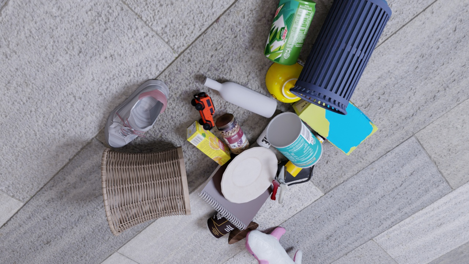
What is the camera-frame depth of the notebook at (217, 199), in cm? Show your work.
Edges: (210, 175), (258, 210)
Physical size across the view ≈ 17.9 cm
Size in pixels = √((258 - 210)² + (210 - 175)²) = 59 px
Focal length ≈ 340 px
Distance = focal length · physical size / size in pixels = 340 · 17.9 / 59 = 103.2 cm
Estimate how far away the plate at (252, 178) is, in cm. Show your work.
Edges: (222, 175), (275, 175)
Physical size across the view ≈ 15.4 cm
Size in pixels = 275 - 222 = 53 px
Distance = focal length · physical size / size in pixels = 340 · 15.4 / 53 = 98.8 cm
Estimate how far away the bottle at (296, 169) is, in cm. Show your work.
Edges: (320, 136), (288, 173)
Physical size across the view ≈ 14.1 cm
Size in pixels = √((320 - 288)² + (173 - 136)²) = 49 px
Distance = focal length · physical size / size in pixels = 340 · 14.1 / 49 = 97.8 cm
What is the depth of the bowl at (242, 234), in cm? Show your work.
Edges: (228, 240), (257, 223)
Physical size across the view ≈ 11.5 cm
Size in pixels = √((257 - 228)² + (240 - 223)²) = 34 px
Distance = focal length · physical size / size in pixels = 340 · 11.5 / 34 = 115.0 cm
